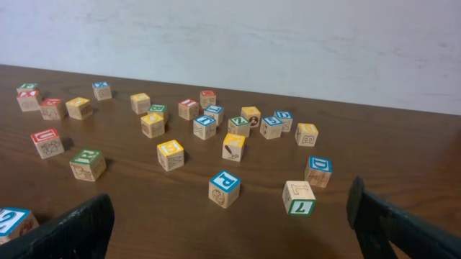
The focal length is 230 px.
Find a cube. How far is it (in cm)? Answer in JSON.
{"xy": [88, 161], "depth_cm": 30.6}
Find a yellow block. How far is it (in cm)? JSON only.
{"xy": [234, 139], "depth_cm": 37.1}
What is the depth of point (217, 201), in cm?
29.9
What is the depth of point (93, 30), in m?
0.578
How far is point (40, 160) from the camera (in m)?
0.344
